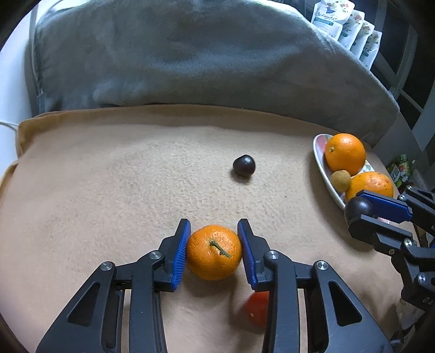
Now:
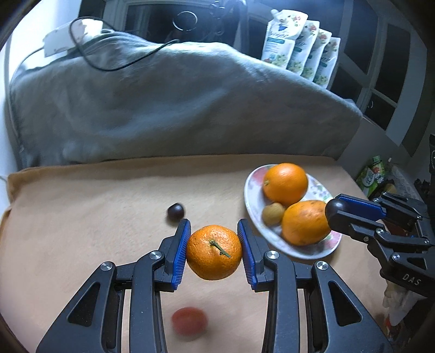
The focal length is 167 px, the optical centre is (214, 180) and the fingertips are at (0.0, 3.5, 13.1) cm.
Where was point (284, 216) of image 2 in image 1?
[352, 184]
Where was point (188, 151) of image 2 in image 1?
[251, 104]
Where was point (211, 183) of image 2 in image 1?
[274, 142]
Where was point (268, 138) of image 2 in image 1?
[324, 109]
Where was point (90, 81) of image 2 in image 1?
[149, 9]
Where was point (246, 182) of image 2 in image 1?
[313, 145]
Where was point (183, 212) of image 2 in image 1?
[253, 166]
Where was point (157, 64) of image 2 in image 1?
[230, 6]
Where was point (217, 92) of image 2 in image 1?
[290, 48]
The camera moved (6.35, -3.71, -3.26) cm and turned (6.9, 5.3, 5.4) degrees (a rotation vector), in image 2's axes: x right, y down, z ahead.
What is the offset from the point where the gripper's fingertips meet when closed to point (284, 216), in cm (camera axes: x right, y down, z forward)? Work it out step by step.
Same point in image 1: (352, 184)
Lens distortion: too large to triangulate
Depth ≈ 19.7 cm
Right of the camera ≈ 8.9 cm
Down from the camera ≈ 4.7 cm
From the fingertips = (right, down, depth) - fingertips = (8.9, 4.7, 19.7) - (0.0, 3.5, 13.1) = (8.9, 1.2, 6.6) cm
Between the fingers? no
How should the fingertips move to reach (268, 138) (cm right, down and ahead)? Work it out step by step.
Same point in image 1: (324, 109)
Lens distortion: too large to triangulate
Depth ≈ 30.2 cm
Right of the camera ≈ 10.5 cm
Down from the camera ≈ -8.0 cm
From the fingertips = (right, down, depth) - fingertips = (10.5, -8.0, 30.2) - (0.0, 3.5, 13.1) = (10.5, -11.5, 17.1) cm
Between the fingers? no
